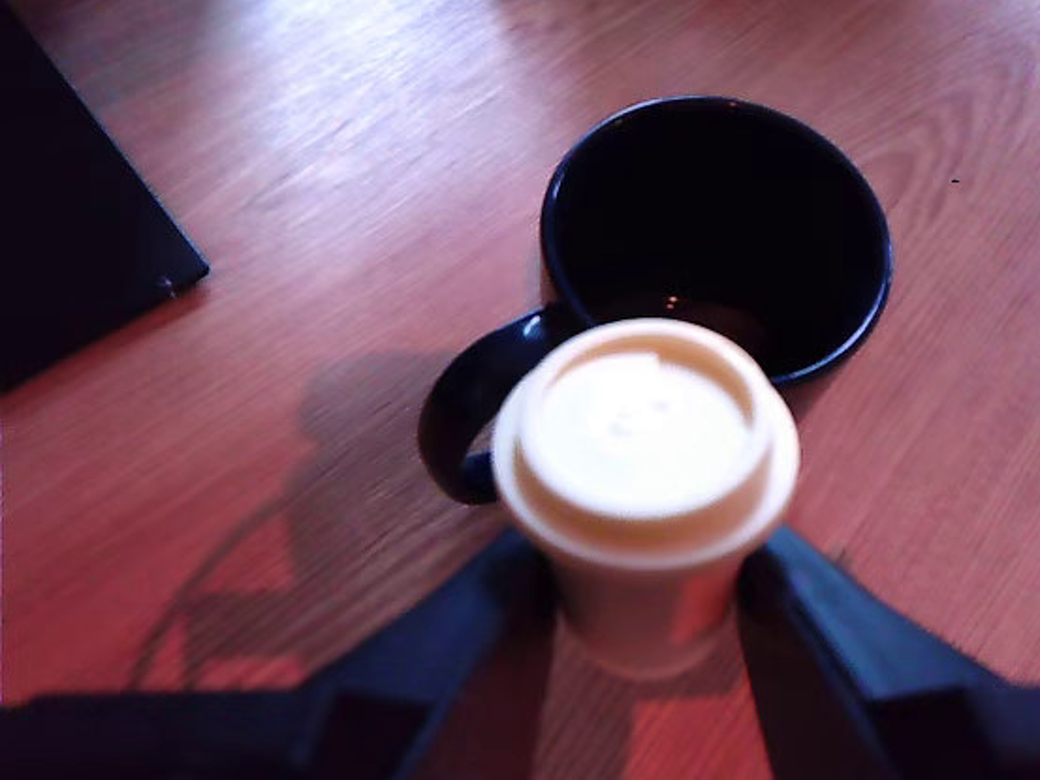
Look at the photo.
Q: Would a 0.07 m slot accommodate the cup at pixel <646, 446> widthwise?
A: Yes
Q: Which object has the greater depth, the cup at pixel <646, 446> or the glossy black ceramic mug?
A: The glossy black ceramic mug
